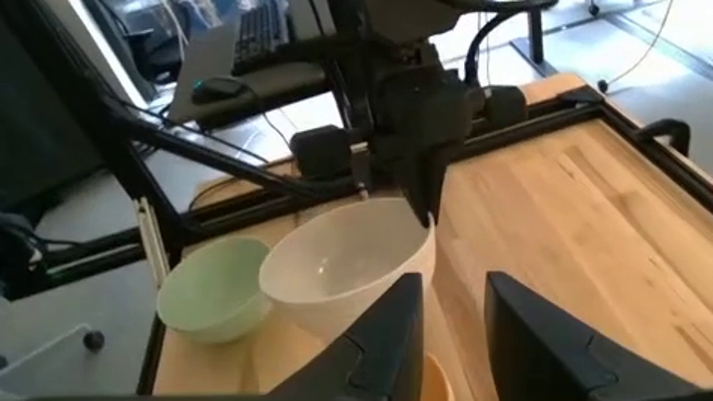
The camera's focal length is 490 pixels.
Prompt: Estimate the distance from the camera to the point at column 187, row 260. Answer in a sentence.
Response: Measured from the camera, the point at column 187, row 260 is 67.2 cm away.

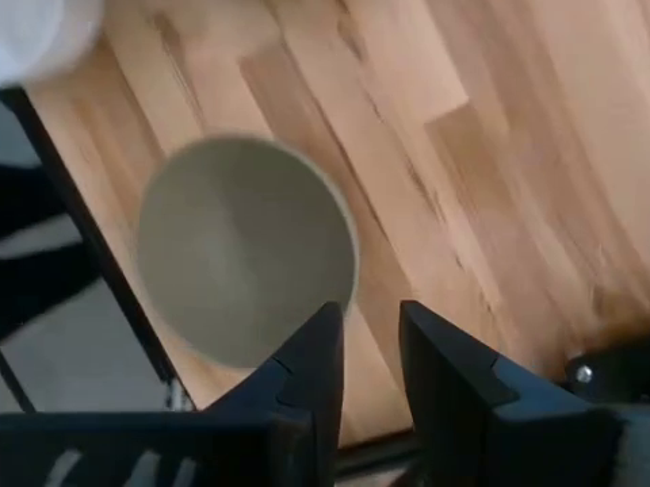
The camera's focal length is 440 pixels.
Prompt: Estimate the distance from the camera to the point at column 435, row 238. Answer in a sentence.
Response: Measured from the camera, the point at column 435, row 238 is 30.8 cm away.

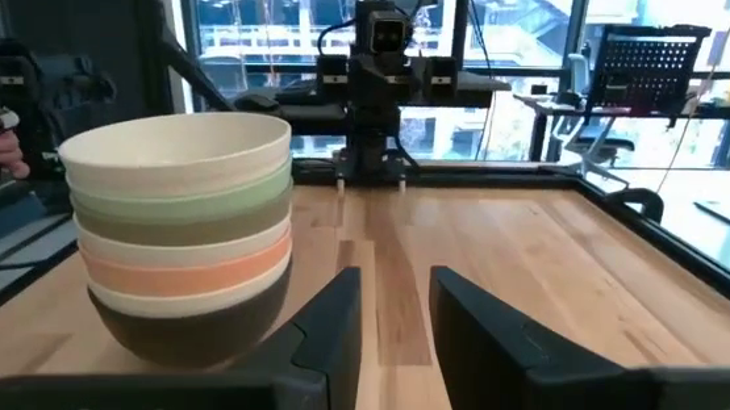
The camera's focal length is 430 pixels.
Prompt: Estimate the distance from the camera to the point at column 94, row 38. Answer in a sentence.
Response: Measured from the camera, the point at column 94, row 38 is 282.8 cm away.

